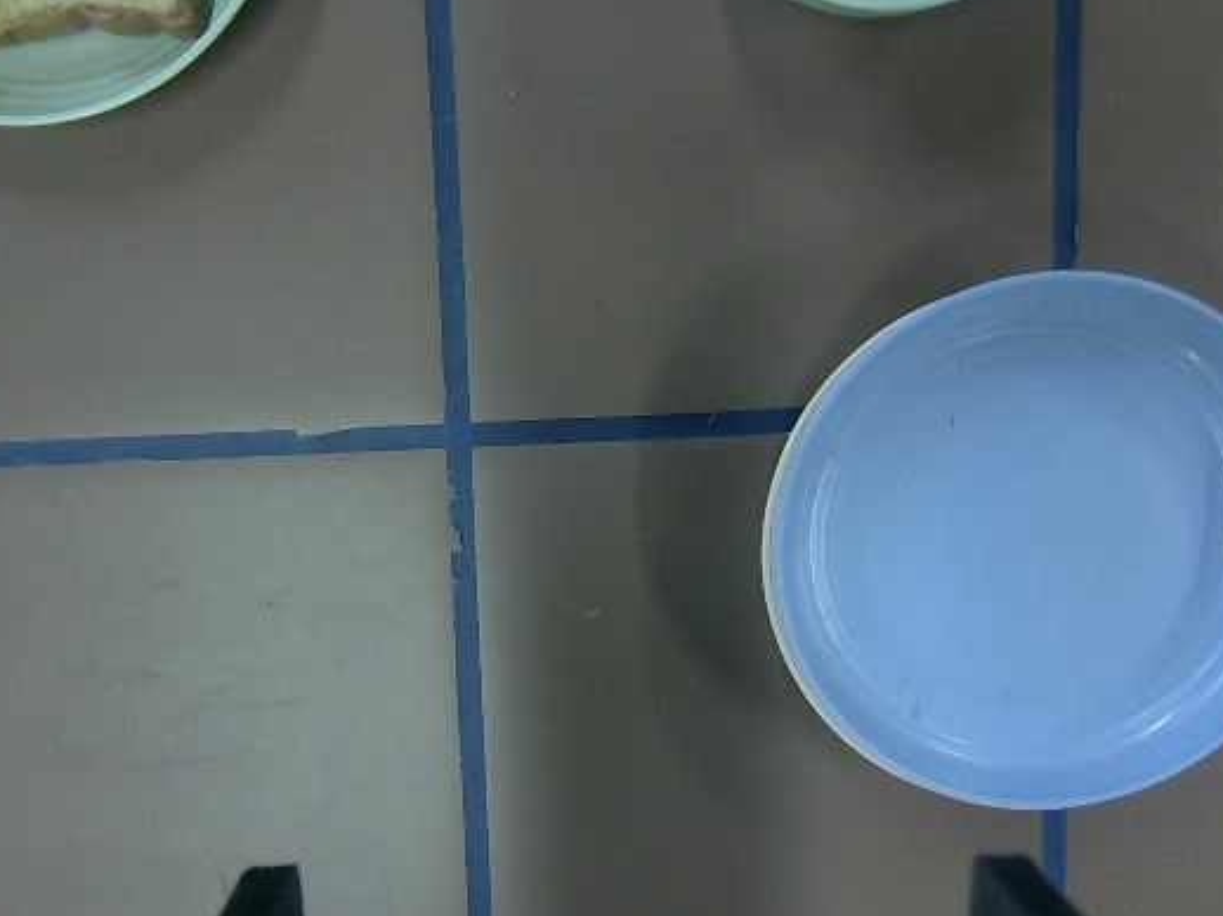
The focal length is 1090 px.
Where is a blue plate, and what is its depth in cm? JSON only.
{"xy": [1023, 537], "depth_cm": 43.9}
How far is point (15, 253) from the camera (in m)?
0.430
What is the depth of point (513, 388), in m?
0.438
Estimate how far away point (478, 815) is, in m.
0.456
